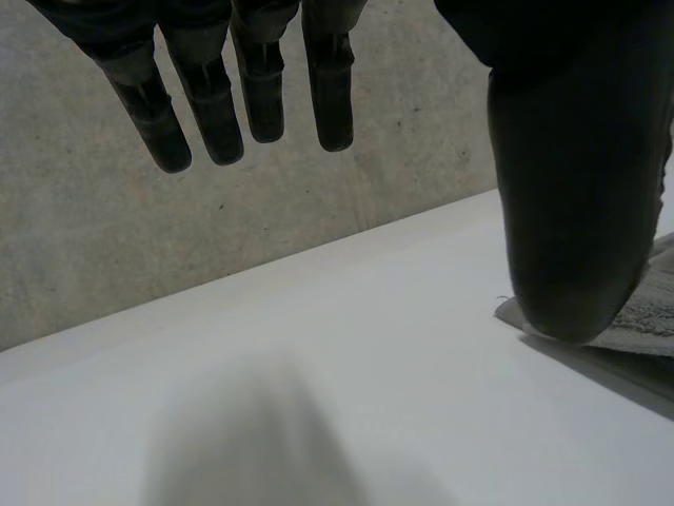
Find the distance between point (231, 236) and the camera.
Around 60.9cm.

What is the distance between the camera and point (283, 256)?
Around 64.2cm.

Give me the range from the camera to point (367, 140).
Around 65.7cm.

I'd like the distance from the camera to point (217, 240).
Around 60.3cm.

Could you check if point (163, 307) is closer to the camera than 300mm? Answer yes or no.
No.

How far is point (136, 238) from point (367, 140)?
Around 37.2cm.

